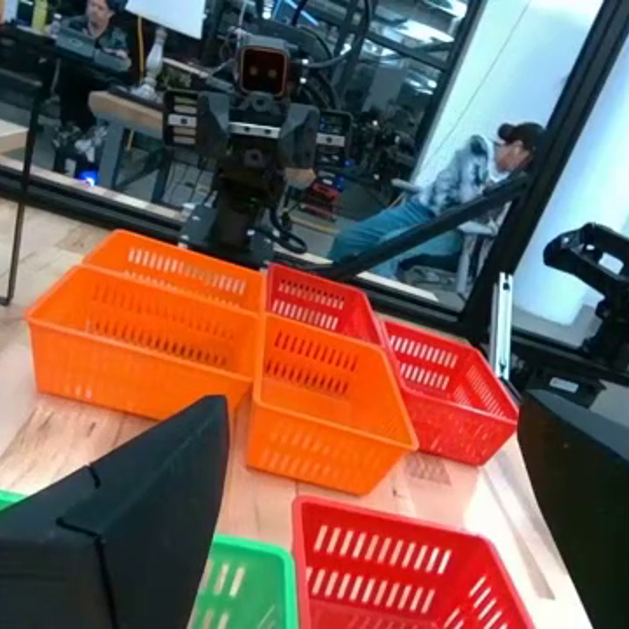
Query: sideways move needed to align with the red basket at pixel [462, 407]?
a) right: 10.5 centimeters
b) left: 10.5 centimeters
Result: a
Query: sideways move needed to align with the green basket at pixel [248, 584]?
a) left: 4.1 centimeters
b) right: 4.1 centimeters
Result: a
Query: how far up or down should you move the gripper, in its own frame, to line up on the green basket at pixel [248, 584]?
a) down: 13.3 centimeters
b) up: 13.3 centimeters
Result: a
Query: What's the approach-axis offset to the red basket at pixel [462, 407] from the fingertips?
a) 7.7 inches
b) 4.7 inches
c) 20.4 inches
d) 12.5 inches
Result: d
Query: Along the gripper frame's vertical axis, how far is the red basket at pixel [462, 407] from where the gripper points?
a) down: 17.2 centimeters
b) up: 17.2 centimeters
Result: a
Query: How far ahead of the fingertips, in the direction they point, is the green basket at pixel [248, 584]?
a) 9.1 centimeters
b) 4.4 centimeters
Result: a
